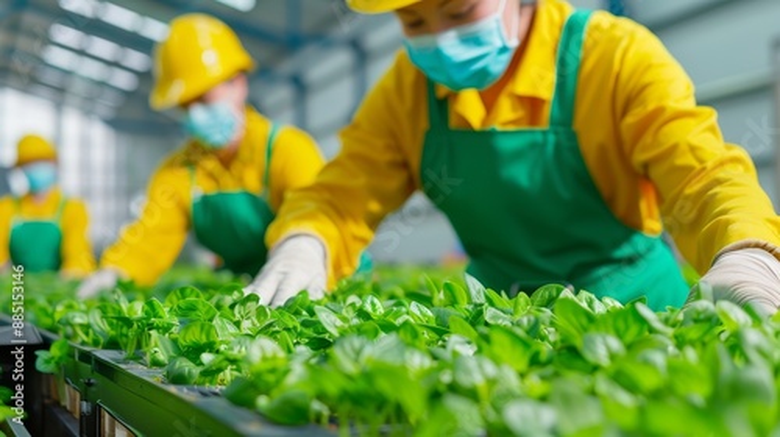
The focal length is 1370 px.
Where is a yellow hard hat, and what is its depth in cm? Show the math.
Position in the image: (195, 60)
Edges: (150, 97), (233, 31)
Size in pixels = √((233 - 150)² + (97 - 31)²) = 106 px
Real size ≈ 27.0 cm
Depth = focal length × real size / size in pixels = 1370 × 27.0 / 106 = 349.0 cm
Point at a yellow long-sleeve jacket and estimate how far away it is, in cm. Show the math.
Position in the image: (211, 178)
Edges: (100, 262), (303, 131)
Size in pixels = √((303 - 100)² + (262 - 131)²) = 242 px
Real size ≈ 62.3 cm
Depth = focal length × real size / size in pixels = 1370 × 62.3 / 242 = 352.7 cm
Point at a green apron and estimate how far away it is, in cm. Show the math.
Position in the image: (542, 202)
Edges: (429, 92), (663, 308)
Size in pixels = √((663 - 429)² + (308 - 92)²) = 318 px
Real size ≈ 60.6 cm
Depth = focal length × real size / size in pixels = 1370 × 60.6 / 318 = 261.1 cm
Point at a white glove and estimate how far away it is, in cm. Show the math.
Position in the image: (292, 270)
Edges: (259, 295), (323, 247)
Size in pixels = √((323 - 259)² + (295 - 247)²) = 80 px
Real size ≈ 14.9 cm
Depth = focal length × real size / size in pixels = 1370 × 14.9 / 80 = 255.2 cm
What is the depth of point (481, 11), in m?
2.53
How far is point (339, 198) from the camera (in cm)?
273.5
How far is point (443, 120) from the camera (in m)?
2.66
